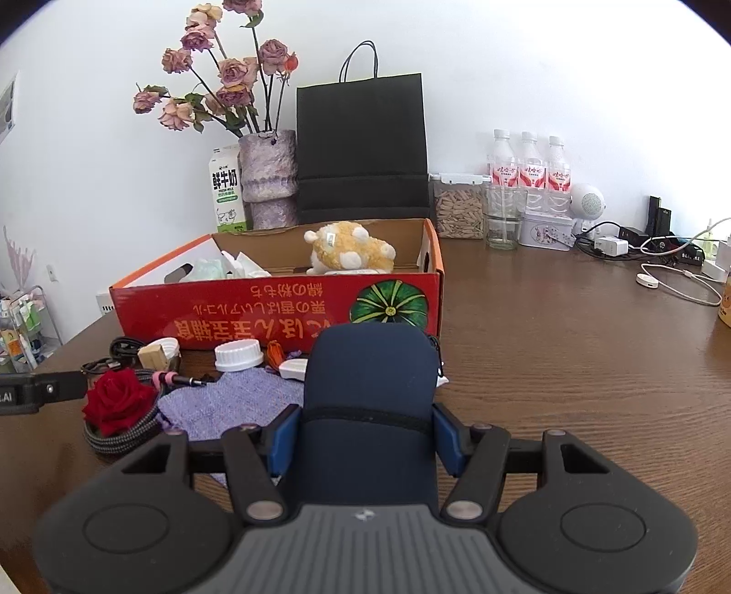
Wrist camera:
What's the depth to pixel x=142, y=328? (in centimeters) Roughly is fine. about 29 cm
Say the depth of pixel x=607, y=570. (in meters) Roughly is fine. about 0.03 m
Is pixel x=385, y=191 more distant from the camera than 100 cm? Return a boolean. false
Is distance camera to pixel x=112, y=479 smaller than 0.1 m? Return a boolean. true
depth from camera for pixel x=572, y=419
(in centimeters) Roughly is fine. about 19 cm
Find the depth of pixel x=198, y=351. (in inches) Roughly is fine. about 12 in
